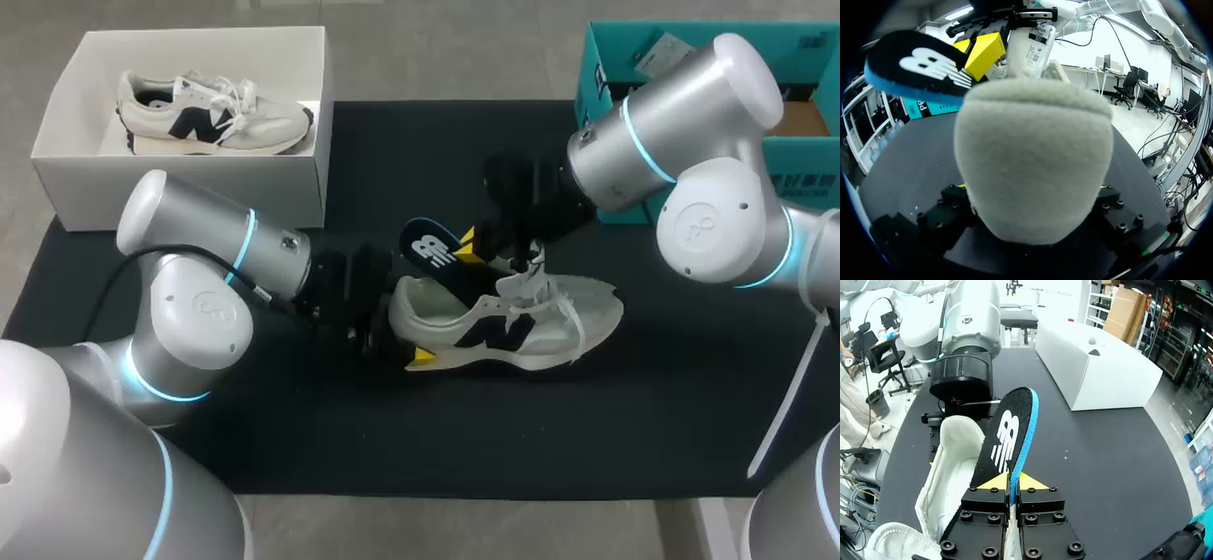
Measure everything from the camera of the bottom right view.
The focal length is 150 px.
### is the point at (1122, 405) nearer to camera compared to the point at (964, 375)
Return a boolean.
False

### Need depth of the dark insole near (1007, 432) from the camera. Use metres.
0.128

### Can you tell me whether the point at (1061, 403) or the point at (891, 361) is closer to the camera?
point at (1061, 403)

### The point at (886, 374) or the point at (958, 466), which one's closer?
point at (958, 466)

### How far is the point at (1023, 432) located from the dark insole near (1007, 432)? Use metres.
0.020

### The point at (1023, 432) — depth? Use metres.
0.113

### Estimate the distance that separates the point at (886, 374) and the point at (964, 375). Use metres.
2.534

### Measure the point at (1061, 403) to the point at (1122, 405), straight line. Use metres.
0.191

